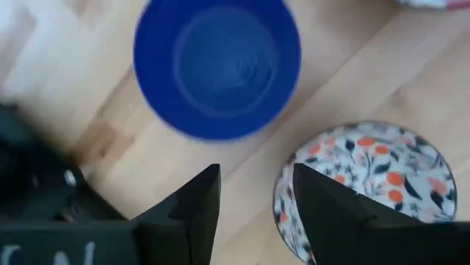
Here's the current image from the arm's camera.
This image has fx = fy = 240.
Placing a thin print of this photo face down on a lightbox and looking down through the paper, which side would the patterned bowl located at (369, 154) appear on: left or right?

left

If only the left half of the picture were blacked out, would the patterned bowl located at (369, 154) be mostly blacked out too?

no

